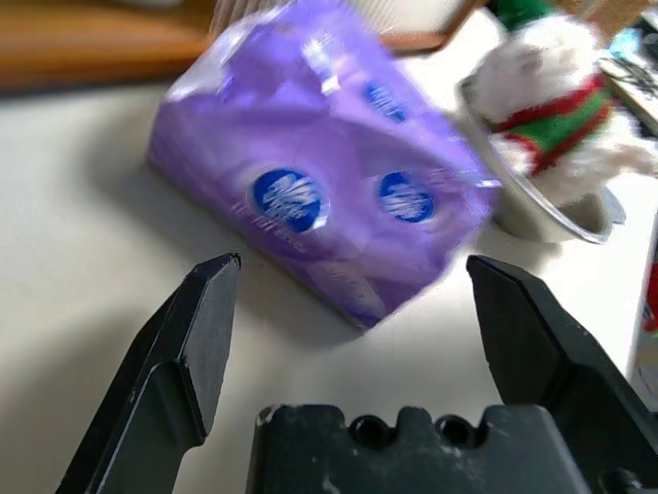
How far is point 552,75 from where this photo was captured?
9.09 inches

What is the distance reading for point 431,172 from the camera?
0.493 feet

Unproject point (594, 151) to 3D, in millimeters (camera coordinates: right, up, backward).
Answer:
(156, 58, -235)

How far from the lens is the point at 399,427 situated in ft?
0.203

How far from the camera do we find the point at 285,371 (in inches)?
5.49

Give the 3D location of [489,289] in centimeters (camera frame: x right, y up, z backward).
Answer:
(4.1, -1.0, -10.3)

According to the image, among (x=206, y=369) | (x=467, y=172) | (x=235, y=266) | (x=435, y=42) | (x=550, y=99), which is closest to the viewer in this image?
(x=206, y=369)

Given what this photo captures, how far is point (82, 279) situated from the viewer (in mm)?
123

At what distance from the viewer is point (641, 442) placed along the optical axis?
0.201 feet

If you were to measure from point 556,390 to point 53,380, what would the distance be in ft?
0.389

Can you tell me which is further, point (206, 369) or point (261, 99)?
point (261, 99)

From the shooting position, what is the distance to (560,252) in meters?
0.270

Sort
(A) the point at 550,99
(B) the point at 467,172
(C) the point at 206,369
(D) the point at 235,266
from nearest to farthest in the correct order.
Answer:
1. (C) the point at 206,369
2. (D) the point at 235,266
3. (B) the point at 467,172
4. (A) the point at 550,99

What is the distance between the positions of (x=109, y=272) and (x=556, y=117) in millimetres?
249

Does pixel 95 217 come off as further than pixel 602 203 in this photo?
No

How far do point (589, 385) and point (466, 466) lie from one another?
30 mm

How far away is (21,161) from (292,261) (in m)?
0.097

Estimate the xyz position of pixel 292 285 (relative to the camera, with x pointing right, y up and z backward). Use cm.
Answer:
(-1.5, -1.4, -16.0)

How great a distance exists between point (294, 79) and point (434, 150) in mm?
57

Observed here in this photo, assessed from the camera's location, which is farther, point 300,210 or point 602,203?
point 602,203

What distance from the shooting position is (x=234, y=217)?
0.474ft

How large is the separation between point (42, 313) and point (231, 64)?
10.0 centimetres

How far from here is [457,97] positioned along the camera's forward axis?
26.8 cm
